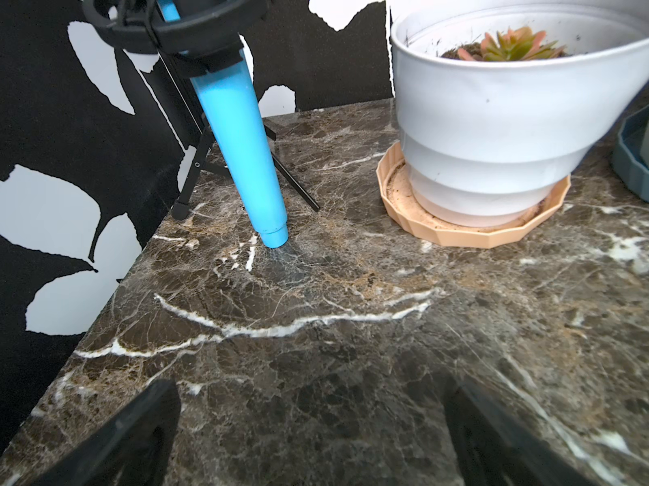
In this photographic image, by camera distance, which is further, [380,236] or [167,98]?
[167,98]

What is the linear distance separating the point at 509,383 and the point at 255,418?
14.1 centimetres

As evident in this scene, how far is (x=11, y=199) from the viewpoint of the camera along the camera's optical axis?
215 mm

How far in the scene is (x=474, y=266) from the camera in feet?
0.642

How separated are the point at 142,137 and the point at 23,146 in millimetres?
125

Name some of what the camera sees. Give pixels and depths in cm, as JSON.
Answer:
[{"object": "pinkish succulent", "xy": [513, 44], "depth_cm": 16.5}]

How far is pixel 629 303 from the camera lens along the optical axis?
164mm

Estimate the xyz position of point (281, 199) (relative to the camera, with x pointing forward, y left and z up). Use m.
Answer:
(0.214, 0.035, 0.032)

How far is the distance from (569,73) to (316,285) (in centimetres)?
17.1

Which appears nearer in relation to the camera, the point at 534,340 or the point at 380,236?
the point at 534,340

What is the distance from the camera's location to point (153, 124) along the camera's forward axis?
1.148 feet

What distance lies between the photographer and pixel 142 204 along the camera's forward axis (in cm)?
33.6

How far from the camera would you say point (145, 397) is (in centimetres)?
7.8

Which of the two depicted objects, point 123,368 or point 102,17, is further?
point 123,368

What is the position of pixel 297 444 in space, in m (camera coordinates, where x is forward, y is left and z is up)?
(0.150, 0.015, -0.103)

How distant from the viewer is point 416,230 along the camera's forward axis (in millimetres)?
212

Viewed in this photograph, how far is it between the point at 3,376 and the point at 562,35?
47.1 centimetres

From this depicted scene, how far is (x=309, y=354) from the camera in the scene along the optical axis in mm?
179
